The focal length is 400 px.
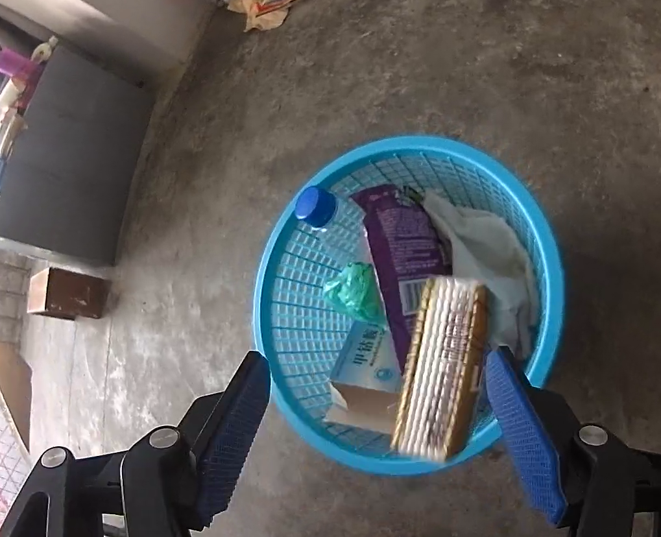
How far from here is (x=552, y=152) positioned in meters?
0.423

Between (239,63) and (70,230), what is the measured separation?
0.627 metres

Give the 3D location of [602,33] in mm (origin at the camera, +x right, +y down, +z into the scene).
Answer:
(375, -337, 393)

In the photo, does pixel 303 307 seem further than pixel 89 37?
No

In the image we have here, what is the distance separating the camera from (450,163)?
28.6 centimetres

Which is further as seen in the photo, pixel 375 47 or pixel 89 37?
pixel 89 37

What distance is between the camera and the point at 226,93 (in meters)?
0.861

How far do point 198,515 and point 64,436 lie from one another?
5.241 feet

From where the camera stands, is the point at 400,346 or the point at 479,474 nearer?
the point at 400,346

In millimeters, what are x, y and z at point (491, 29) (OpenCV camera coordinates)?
(238, -371, 499)

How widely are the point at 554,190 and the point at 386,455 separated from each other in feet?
1.169

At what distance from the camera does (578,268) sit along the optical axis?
38.5cm

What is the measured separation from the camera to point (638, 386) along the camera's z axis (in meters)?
0.321

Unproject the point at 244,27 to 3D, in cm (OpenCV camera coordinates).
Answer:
(-24.7, -63.3, 90.7)

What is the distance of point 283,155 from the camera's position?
693 mm

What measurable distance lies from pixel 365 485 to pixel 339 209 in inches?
15.08

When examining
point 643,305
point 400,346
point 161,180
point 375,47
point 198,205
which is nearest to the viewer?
point 400,346

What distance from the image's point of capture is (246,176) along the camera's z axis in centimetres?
74.3

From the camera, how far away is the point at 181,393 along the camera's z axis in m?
0.745

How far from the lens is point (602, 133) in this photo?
1.266 feet

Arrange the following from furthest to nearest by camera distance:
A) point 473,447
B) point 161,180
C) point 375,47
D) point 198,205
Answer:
point 161,180, point 198,205, point 375,47, point 473,447

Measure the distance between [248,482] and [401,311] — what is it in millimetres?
508

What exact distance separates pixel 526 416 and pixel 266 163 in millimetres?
697
